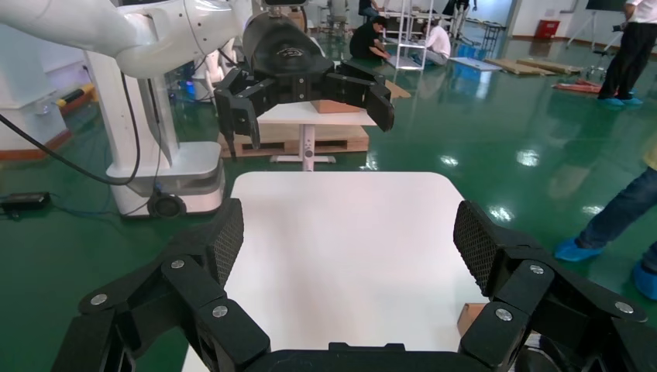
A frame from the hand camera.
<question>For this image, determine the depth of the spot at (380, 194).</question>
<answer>0.85 metres</answer>
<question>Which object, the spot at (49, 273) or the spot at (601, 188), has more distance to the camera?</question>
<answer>the spot at (601, 188)</answer>
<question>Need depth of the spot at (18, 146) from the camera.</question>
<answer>2.52 metres</answer>
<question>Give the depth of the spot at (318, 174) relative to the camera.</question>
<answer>0.94 metres</answer>
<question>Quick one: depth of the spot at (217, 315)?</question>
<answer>0.08 metres</answer>
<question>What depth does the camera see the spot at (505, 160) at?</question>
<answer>2.57 metres</answer>
